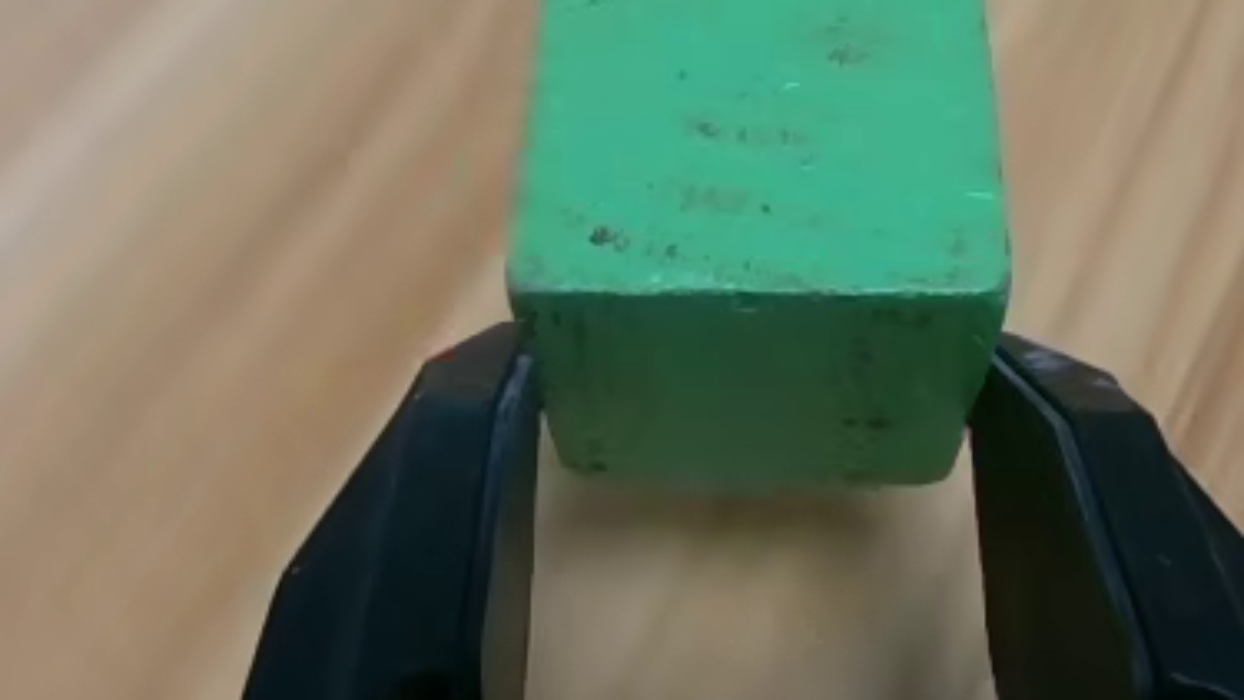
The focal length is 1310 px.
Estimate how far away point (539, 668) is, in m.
0.160
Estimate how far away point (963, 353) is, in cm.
10.7
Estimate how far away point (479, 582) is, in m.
0.084
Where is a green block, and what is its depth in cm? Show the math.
Pixel: (758, 227)
Edges: (517, 216), (1004, 202)
Apparent size = √((1004 - 517)² + (216 - 202)²) = 487 px
True size ≈ 3.9 cm
Depth = focal length · true size / apparent size = 1310 · 3.9 / 487 = 10.5 cm
